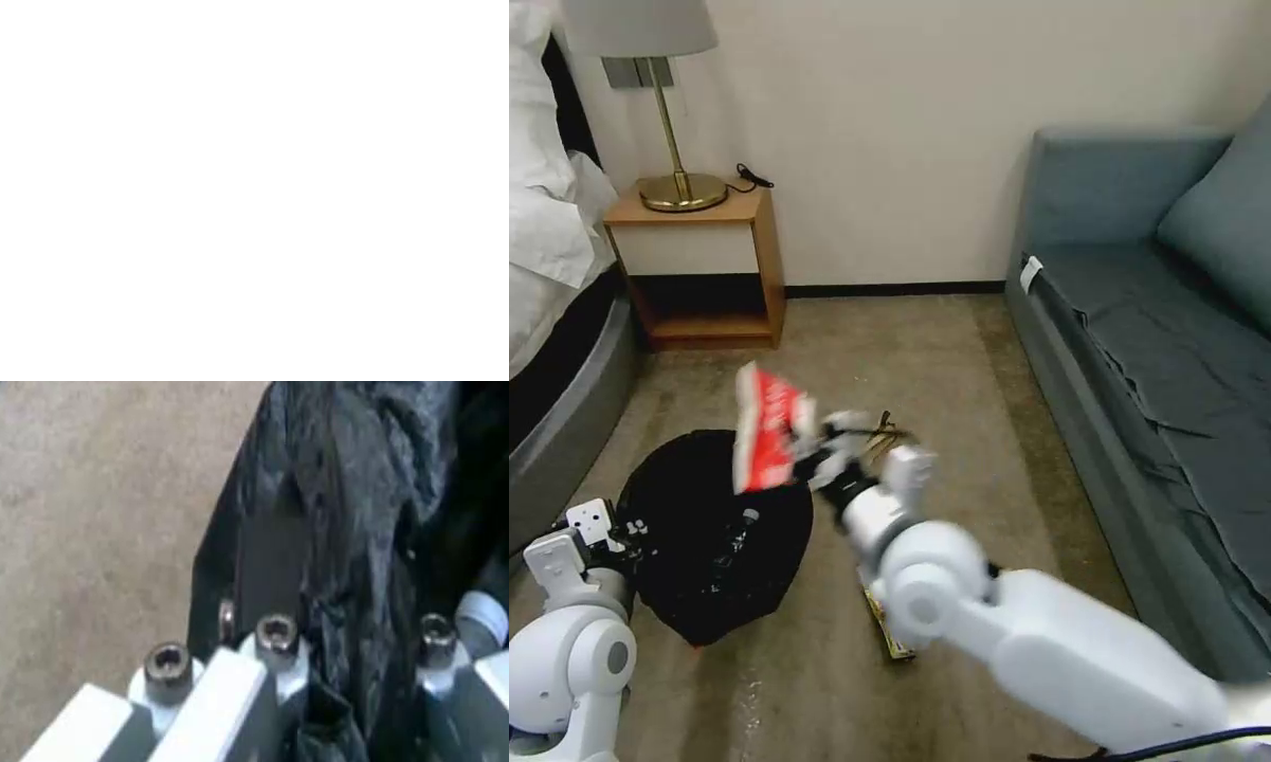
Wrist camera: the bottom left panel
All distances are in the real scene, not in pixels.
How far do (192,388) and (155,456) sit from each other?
0.270ft

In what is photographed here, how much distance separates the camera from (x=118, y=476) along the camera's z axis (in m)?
0.538

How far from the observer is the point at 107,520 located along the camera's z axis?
1.702 feet

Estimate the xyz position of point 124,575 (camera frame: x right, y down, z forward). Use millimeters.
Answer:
(-117, 2, 498)

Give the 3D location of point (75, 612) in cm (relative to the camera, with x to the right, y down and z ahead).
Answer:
(-15.5, 2.6, 48.1)

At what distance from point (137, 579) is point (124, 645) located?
0.049 meters

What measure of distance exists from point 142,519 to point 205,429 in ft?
0.347

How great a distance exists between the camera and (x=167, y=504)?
0.532 metres

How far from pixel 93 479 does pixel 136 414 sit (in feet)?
0.242

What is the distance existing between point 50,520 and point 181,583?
0.132 metres

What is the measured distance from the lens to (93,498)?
1.728 ft

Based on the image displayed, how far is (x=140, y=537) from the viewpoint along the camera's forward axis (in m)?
0.515

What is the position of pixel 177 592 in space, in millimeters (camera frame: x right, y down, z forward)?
(-68, 13, 498)

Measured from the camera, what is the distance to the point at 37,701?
45.0 centimetres

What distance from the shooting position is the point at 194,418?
1.890ft

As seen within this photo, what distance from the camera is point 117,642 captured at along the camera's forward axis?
475 mm

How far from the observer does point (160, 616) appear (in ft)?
1.601
